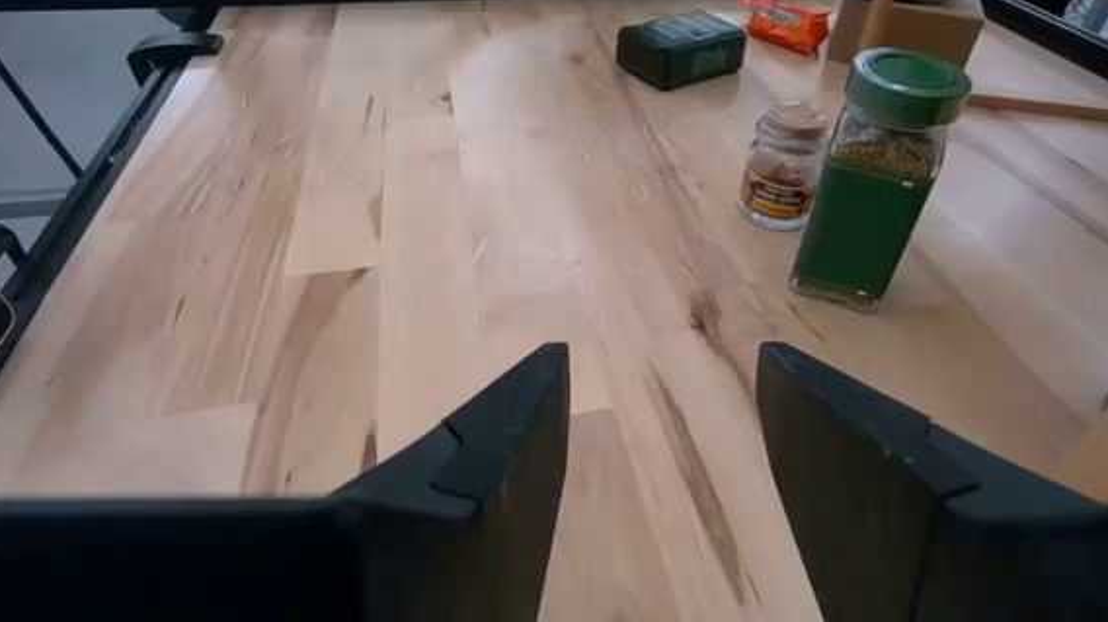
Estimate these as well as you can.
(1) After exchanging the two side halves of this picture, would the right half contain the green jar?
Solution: No.
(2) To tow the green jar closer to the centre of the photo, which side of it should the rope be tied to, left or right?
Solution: Left.
